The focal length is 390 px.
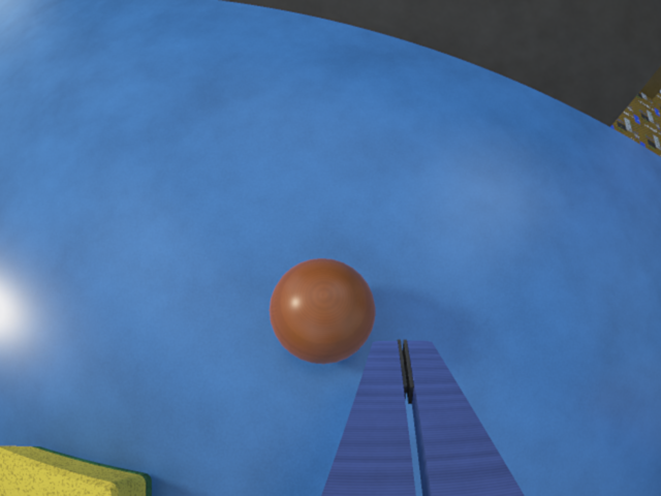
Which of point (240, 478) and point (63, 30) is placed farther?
point (63, 30)

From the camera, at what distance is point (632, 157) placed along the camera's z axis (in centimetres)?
22.4

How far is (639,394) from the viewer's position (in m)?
0.15

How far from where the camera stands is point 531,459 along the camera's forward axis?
140 millimetres

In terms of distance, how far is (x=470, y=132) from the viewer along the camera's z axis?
215 mm

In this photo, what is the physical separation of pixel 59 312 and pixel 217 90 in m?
0.15

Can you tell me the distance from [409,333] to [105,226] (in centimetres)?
15.7

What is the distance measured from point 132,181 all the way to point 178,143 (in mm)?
33

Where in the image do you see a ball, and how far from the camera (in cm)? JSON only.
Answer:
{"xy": [322, 311], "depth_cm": 12.5}

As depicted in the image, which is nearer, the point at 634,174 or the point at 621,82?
the point at 634,174

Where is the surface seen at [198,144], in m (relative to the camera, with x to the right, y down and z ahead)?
(-0.073, -0.057, 0.200)

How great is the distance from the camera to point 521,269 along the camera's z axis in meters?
0.18

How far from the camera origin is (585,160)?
21.6 cm

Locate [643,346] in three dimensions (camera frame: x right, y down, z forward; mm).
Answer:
(176, 56, 163)

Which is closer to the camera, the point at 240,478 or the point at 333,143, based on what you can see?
the point at 240,478

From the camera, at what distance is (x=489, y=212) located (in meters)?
0.19

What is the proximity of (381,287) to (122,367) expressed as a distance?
0.12m

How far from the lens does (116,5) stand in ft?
0.87
